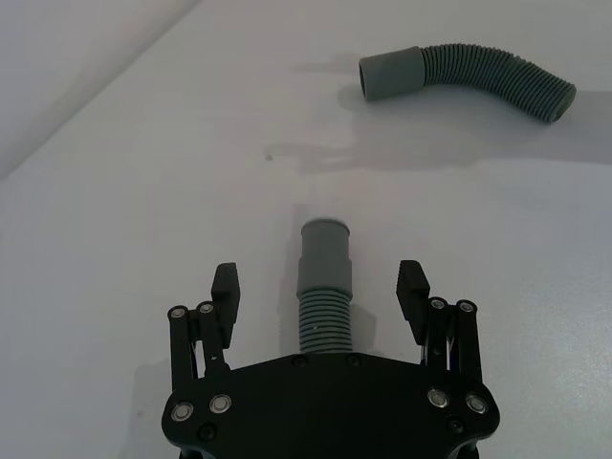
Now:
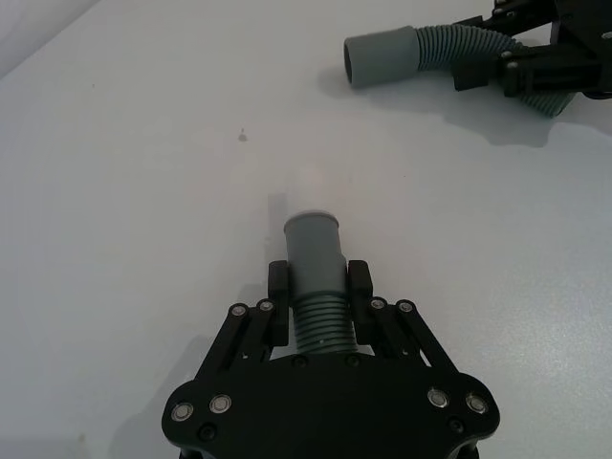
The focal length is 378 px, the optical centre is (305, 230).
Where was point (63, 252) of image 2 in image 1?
[120, 263]
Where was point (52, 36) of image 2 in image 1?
[106, 84]
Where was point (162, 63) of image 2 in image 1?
[197, 99]
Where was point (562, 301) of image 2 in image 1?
[565, 288]
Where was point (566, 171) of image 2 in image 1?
[566, 171]
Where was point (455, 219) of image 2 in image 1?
[462, 219]
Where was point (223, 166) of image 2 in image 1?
[253, 184]
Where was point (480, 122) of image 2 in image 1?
[483, 132]
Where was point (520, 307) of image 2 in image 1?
[525, 294]
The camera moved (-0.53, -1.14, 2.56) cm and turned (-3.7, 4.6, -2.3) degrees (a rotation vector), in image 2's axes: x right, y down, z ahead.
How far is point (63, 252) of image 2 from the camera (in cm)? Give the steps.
In image 1: (120, 263)
Lens distortion: small
Without the rotation = (120, 263) rotated by (3.7, -4.6, 2.3) degrees = (81, 231)
Shift in y = 231 − 252 = -21 px
Pixels from centre = 231 − 230 = 1 px
Depth = (focal length × move down − pixels from centre × move ahead) / shift = (378 × (-1.14) − 1 × 2.56) / (-21) = (-430.92 − 2.56) / (-21) = -433.48 / (-21) = 20.6 cm
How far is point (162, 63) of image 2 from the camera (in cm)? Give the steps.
In image 1: (197, 99)
Lens distortion: small
Without the rotation = (197, 99) rotated by (3.7, -4.6, 2.3) degrees = (166, 62)
Shift in x = 166 − 162 = 4 px, too small to triangulate
Depth ≈ 26.4 cm
